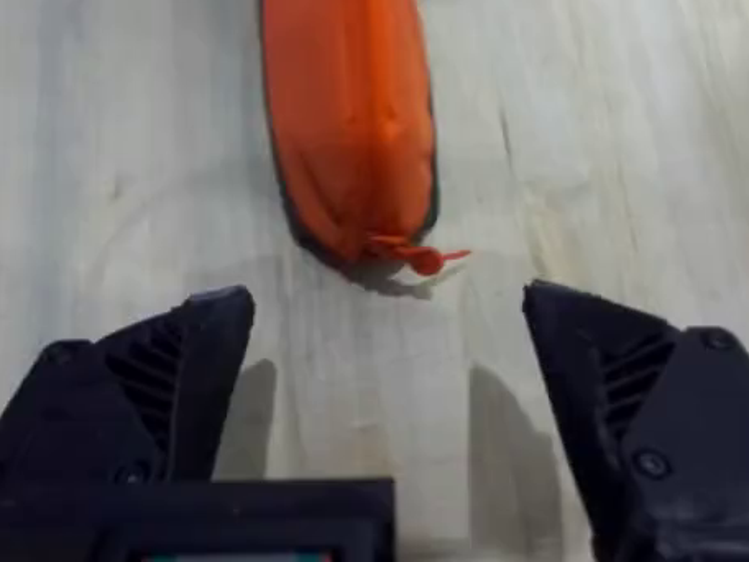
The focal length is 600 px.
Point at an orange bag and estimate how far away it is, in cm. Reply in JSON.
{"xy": [347, 71], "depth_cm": 23.8}
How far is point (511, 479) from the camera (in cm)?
28.7
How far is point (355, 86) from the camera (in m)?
0.236
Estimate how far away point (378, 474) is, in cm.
27.9
